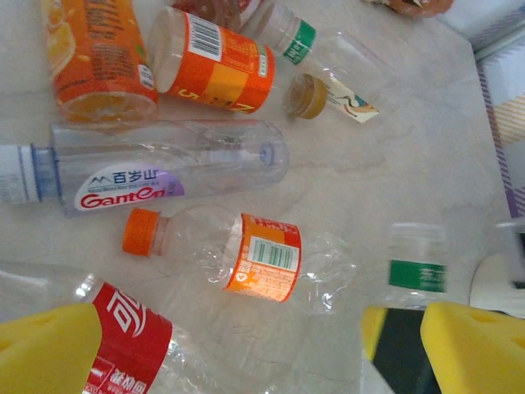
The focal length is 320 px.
Input: Suppose a robot must pull the tall orange juice bottle located at (101, 73), not push it, so it lines up with the image centre. Which side of the tall orange juice bottle located at (101, 73) should the gripper hold, right or left?
Output: right
Input: Suppose something hits the orange label located at (267, 270) on the side opposite the tall orange juice bottle located at (101, 73). Does the orange label located at (267, 270) move right or left in the image?
Output: left
